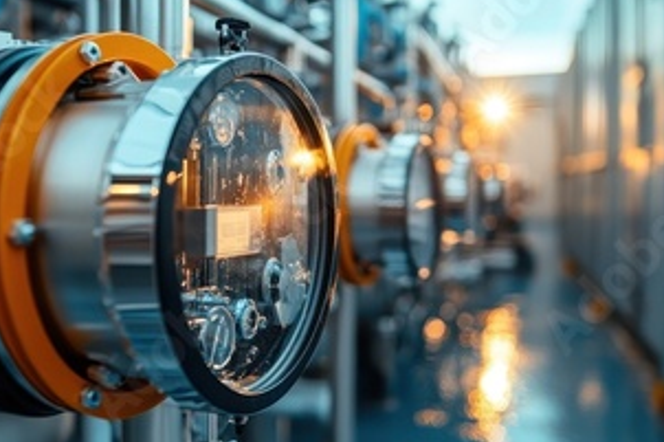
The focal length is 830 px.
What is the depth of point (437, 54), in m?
3.33
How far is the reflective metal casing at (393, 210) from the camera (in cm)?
116.8
